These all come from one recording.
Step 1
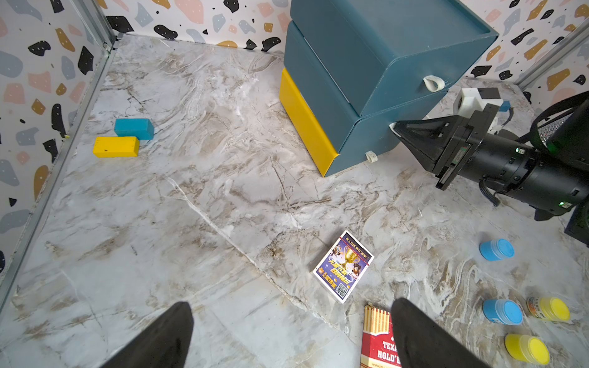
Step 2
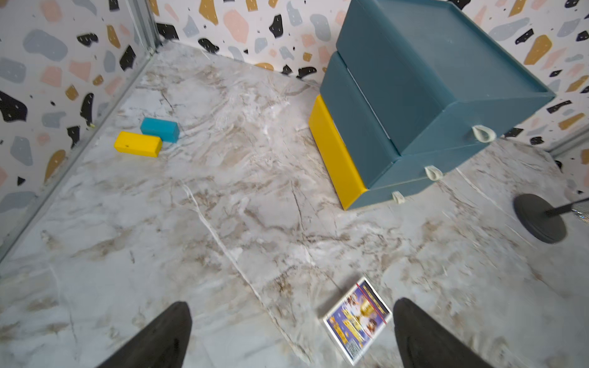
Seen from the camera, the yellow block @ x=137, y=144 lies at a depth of 0.328 metres.
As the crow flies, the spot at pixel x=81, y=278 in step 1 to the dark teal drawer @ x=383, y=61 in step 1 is 0.442 metres.
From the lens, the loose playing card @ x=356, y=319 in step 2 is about 0.277 metres away.
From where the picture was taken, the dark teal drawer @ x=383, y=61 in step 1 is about 0.212 metres away.
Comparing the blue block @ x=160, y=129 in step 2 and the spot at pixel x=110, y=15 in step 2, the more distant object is the spot at pixel x=110, y=15 in step 2.
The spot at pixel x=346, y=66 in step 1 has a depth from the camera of 0.258 metres.
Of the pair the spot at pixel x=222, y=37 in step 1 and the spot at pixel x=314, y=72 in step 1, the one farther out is the spot at pixel x=222, y=37 in step 1.
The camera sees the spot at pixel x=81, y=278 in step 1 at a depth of 0.270 metres.
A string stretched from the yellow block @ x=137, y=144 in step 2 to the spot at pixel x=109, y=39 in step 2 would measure 0.243 metres.
